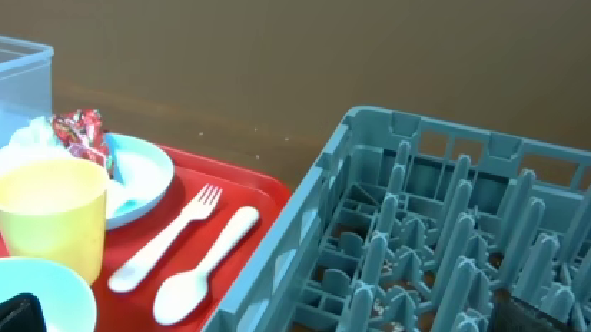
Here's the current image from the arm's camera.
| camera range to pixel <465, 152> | 18 inches |
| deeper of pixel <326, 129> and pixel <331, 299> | Pixel <326, 129> |
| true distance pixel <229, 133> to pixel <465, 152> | 12 inches |
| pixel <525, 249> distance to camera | 16 inches |
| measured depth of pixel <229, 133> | 25 inches |
